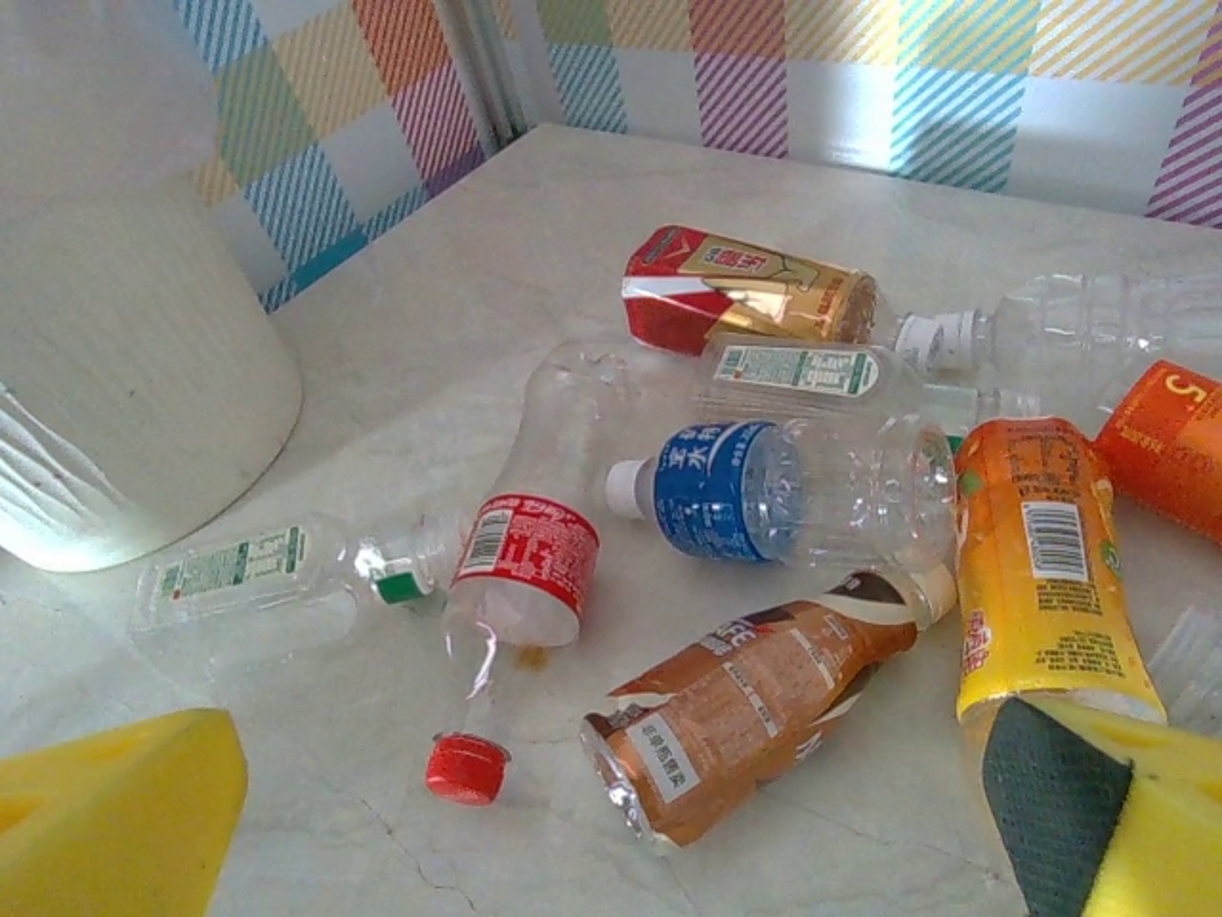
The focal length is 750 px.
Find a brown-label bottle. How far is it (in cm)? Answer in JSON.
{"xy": [764, 717], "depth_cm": 26.4}
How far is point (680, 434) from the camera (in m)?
0.35
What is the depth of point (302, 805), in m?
0.34
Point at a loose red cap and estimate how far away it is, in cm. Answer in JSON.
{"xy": [464, 765], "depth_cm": 28.8}
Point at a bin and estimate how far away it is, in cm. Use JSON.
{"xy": [113, 383], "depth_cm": 39.6}
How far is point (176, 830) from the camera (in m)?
0.08
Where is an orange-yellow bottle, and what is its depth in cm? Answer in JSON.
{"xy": [1041, 574], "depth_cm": 27.0}
